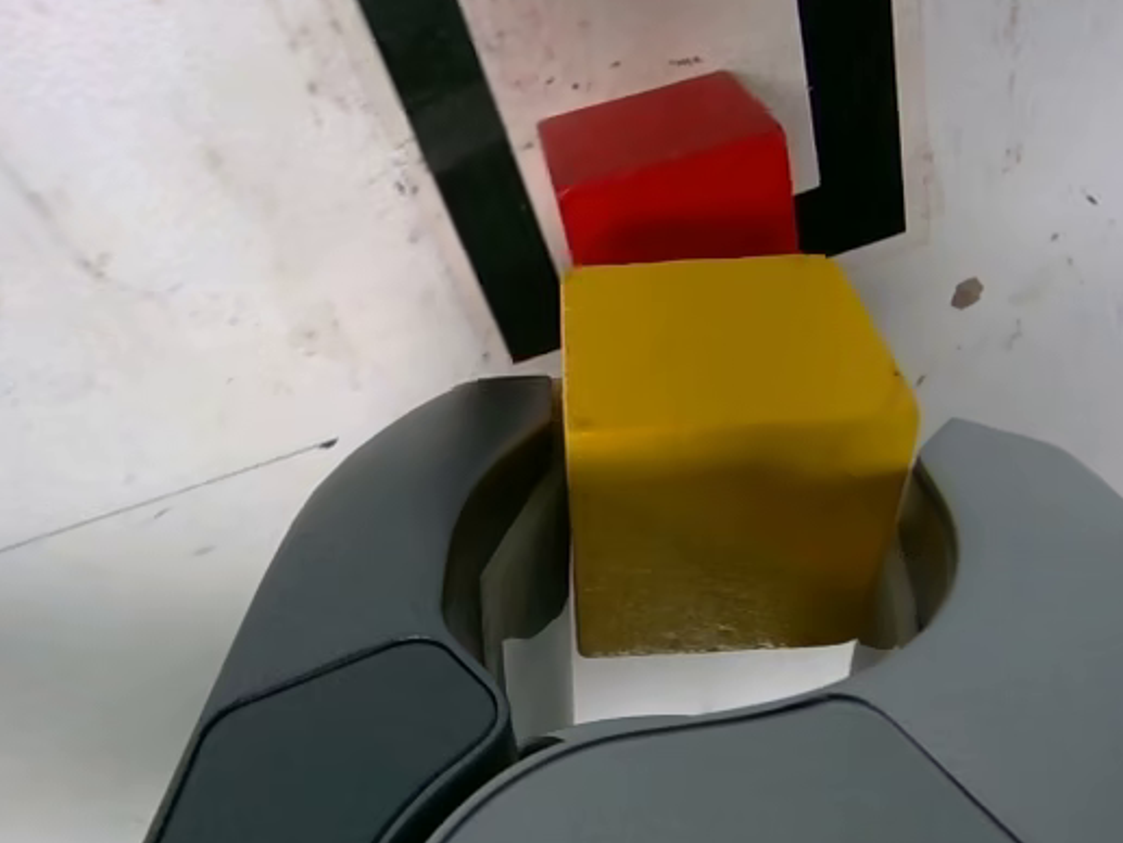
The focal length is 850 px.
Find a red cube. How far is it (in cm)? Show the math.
Position in the image: (670, 172)
Endpoints: (562, 213), (786, 153)
Size in the image = √((786 − 562)² + (213 − 153)²) = 232 px
True size ≈ 3.9 cm
Distance from the camera = focal length × true size ÷ size in the image = 850 × 3.9 ÷ 232 = 14.3 cm
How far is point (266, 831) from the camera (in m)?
0.063
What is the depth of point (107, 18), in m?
0.155
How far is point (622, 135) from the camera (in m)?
0.157
